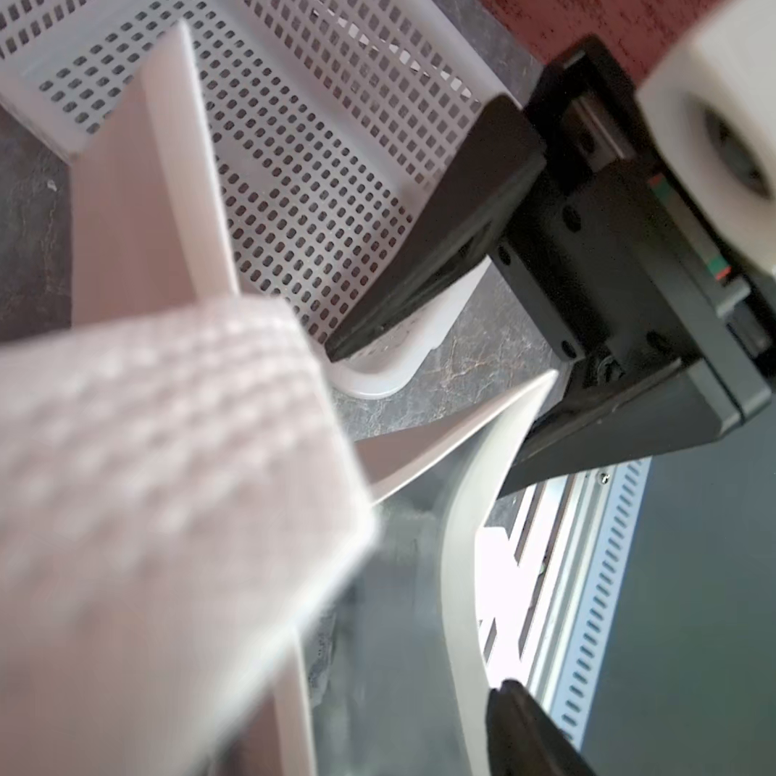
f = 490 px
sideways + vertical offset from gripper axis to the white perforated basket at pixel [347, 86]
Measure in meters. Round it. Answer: Needs 0.00 metres left and 0.14 metres up to point at the white perforated basket at pixel [347, 86].
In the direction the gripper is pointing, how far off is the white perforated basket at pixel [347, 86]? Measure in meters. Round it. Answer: Close to 0.41 metres.
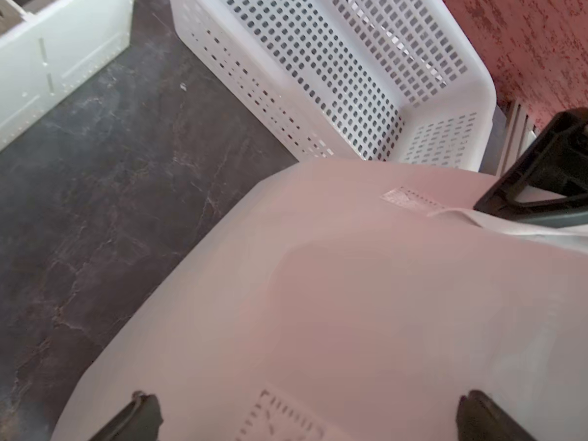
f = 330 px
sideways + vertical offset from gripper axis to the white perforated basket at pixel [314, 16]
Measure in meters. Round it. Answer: Needs 0.01 metres right and 0.11 metres up to point at the white perforated basket at pixel [314, 16].
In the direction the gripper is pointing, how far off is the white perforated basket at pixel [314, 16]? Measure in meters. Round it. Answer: Close to 0.41 metres.
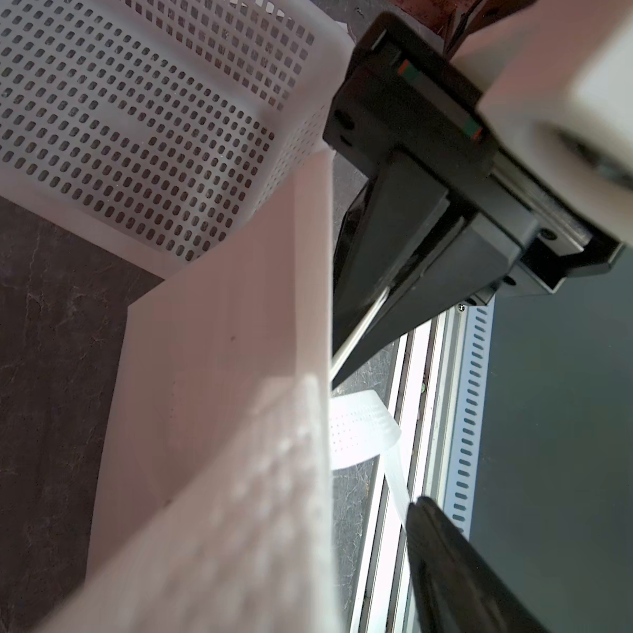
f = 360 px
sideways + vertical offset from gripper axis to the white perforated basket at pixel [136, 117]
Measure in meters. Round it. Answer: Needs 0.16 metres left and 0.09 metres up to point at the white perforated basket at pixel [136, 117].
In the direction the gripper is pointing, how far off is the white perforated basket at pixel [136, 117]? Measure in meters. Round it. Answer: Close to 0.32 metres.
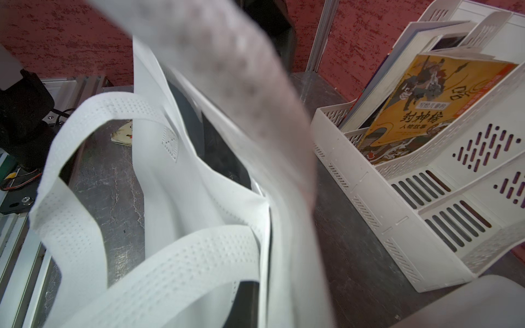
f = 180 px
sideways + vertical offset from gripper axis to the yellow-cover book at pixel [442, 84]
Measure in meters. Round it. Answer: Needs 0.26 metres right and 0.06 metres up to point at the yellow-cover book at pixel [442, 84].
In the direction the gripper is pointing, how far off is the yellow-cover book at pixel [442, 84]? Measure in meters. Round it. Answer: Close to 0.22 metres.
